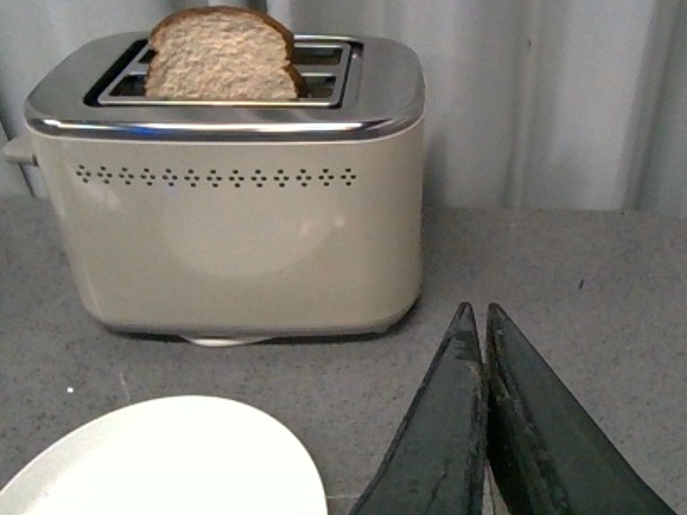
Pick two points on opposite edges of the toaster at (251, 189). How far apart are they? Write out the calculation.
Physical size ≈ 23.6 cm
Edge pixels: (47, 187), (420, 191)
Size in pixels = √((420 - 47)² + (191 - 187)²) = 373 px
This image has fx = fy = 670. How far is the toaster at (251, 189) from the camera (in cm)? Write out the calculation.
Depth = focal length · physical size / size in pixels = 670 · 23.6 / 373 = 42.4 cm
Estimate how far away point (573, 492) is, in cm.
6.4
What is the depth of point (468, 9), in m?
0.565
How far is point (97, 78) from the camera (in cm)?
43.9
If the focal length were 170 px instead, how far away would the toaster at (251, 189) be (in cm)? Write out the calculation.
Depth = focal length · physical size / size in pixels = 170 · 23.6 / 373 = 10.8 cm
